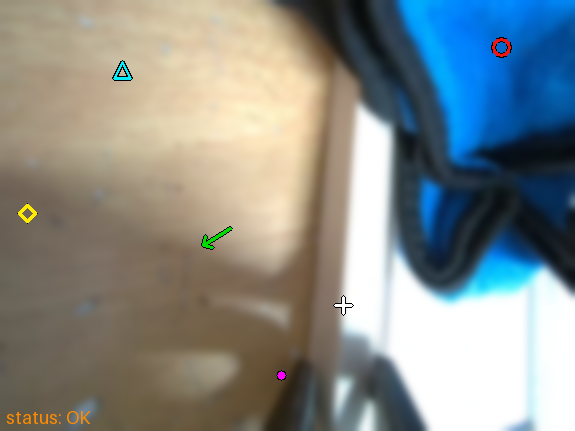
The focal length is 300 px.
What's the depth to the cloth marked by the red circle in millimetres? 77 mm
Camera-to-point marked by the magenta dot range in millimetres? 104 mm
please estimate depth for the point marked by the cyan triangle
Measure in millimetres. 88 mm
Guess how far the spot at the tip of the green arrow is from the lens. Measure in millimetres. 95 mm
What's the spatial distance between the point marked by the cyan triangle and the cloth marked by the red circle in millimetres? 108 mm
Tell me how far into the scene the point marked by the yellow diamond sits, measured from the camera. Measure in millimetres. 83 mm
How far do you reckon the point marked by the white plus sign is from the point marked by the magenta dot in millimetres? 34 mm
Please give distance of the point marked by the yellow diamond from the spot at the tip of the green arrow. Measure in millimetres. 40 mm
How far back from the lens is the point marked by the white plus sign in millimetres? 89 mm
